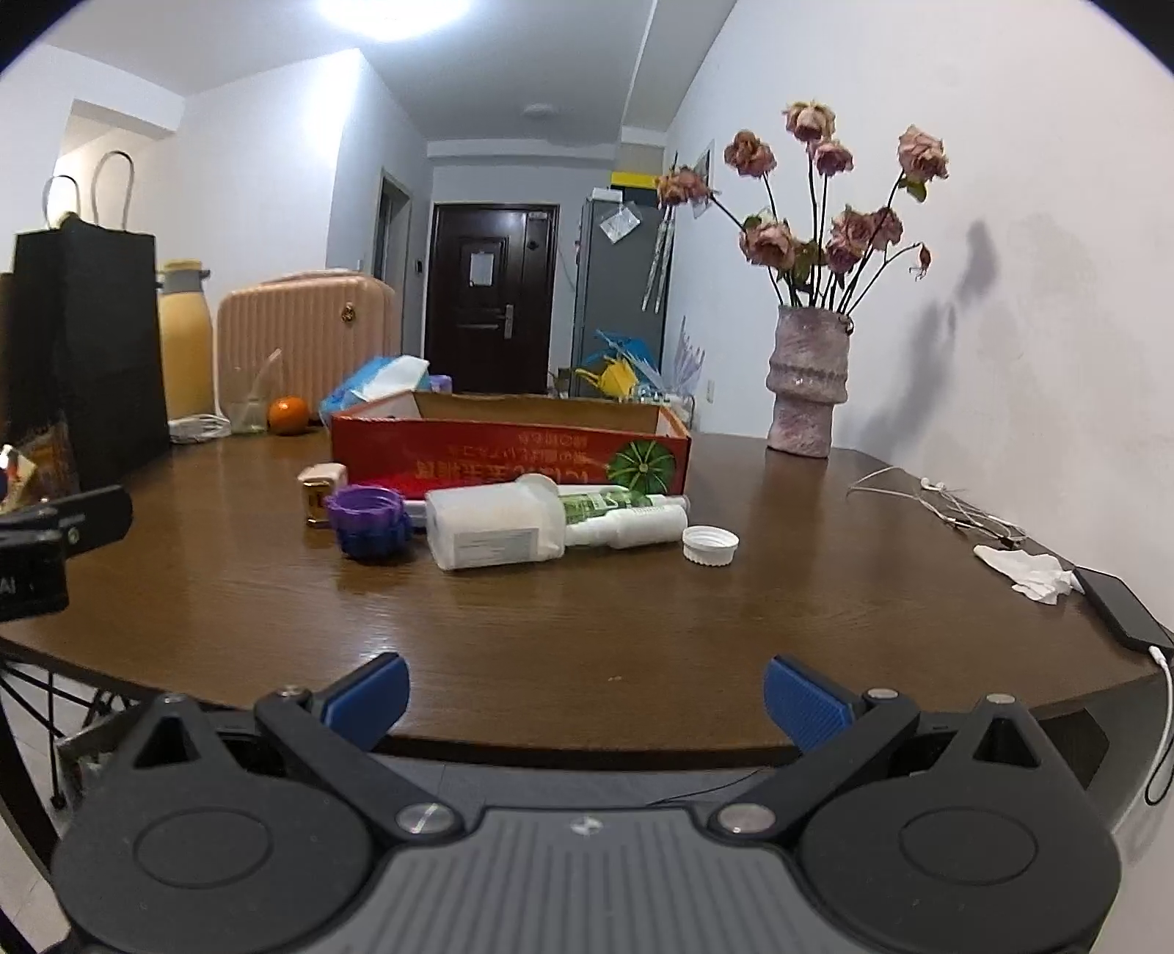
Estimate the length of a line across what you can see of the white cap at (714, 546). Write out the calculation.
True size ≈ 4.0 cm
Opposite edges: (682, 541), (736, 550)
Size in the image = √((736 − 682)² + (550 − 541)²) = 55 px
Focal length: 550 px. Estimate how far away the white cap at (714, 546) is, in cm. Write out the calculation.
Distance = focal length × true size / size in the image = 550 × 4.0 / 55 = 40.0 cm
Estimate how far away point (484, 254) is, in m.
4.598
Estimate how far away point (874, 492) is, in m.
0.646
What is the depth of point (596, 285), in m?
3.123
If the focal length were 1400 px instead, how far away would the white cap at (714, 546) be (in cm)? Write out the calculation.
Distance = focal length × true size / size in the image = 1400 × 4.0 / 55 = 101.8 cm
